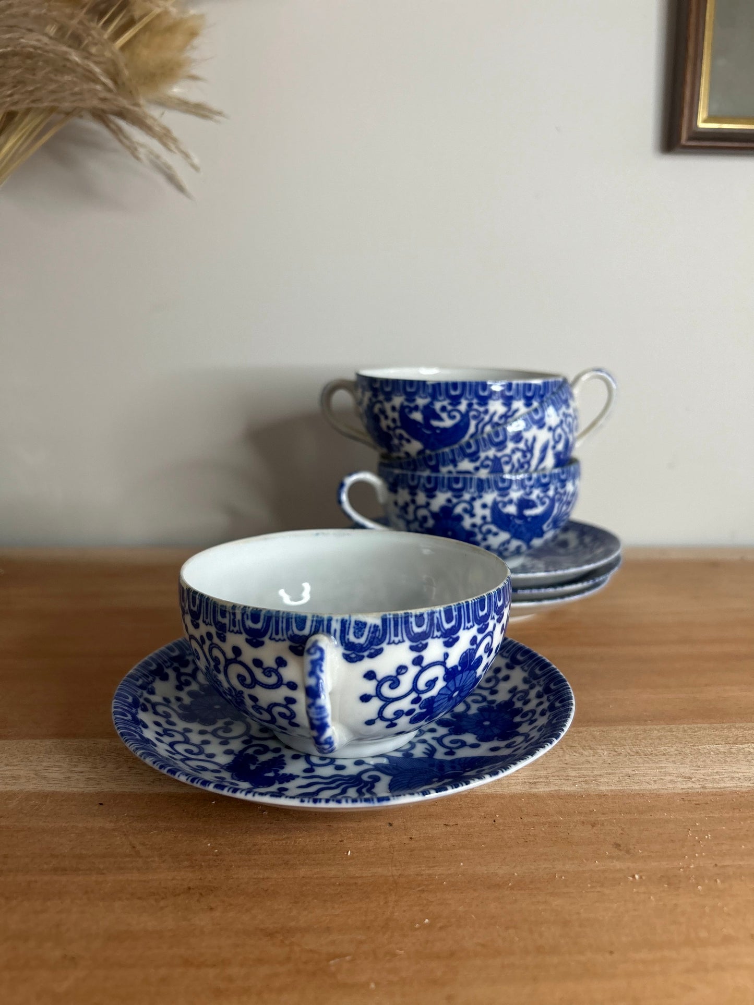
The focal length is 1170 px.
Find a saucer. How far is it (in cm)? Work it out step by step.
Position in the image: (322, 783)
Opposite edges: (121, 735), (567, 727)
Size in the image = √((567 − 121)² + (735 − 727)²) = 446 px
True size ≈ 14.1 cm
Depth = focal length × true size ÷ size in the image = 1170 × 14.1 ÷ 446 = 37.0 cm
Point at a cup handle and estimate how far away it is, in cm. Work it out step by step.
Position in the image: (320, 690)
Opposite edges: (318, 634), (324, 755)
Size in the image = √((324 − 318)² + (755 − 634)²) = 121 px
True size ≈ 3.5 cm
Depth = focal length × true size ÷ size in the image = 1170 × 3.5 ÷ 121 = 33.8 cm
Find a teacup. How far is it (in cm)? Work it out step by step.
Position in the image: (343, 630)
Opposite edges: (186, 630), (503, 630)
Size in the image = 503 − 186 = 317 px
True size ≈ 9.6 cm
Depth = focal length × true size ÷ size in the image = 1170 × 9.6 ÷ 317 = 35.4 cm
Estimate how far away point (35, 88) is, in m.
0.486
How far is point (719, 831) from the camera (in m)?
0.343
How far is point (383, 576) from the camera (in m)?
0.432
